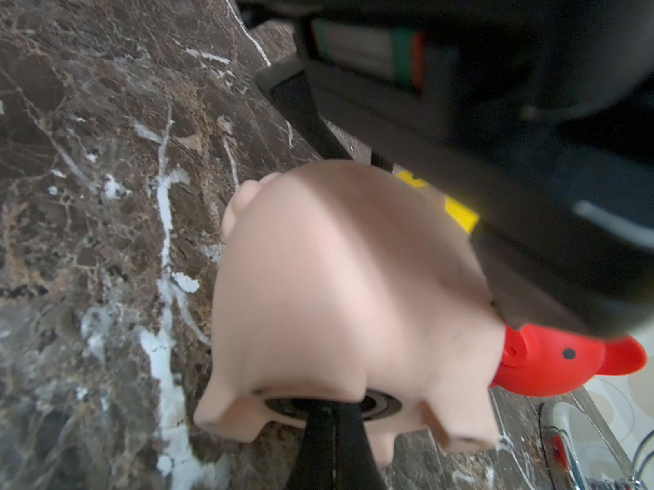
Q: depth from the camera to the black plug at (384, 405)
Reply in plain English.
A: It's about 8.5 centimetres away.
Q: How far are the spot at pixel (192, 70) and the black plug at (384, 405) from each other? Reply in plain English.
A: I get 23.7 centimetres.
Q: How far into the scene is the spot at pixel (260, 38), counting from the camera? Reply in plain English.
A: That's 29.9 centimetres.
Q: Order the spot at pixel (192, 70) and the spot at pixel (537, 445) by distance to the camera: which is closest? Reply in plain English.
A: The nearer one is the spot at pixel (192, 70).
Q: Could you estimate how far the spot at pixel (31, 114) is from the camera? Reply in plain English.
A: Around 12.5 centimetres.
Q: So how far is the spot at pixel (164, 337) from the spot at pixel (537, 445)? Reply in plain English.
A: Approximately 33.4 centimetres.
